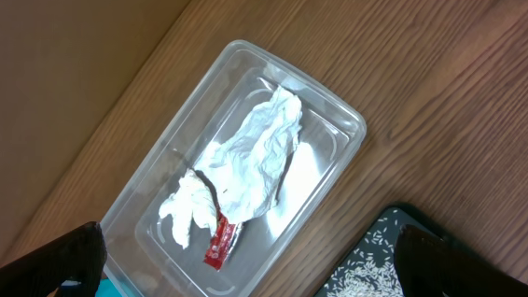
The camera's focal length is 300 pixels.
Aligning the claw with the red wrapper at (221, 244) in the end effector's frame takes 4 cm left and 22 cm down.
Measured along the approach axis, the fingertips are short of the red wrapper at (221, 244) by 22 cm.
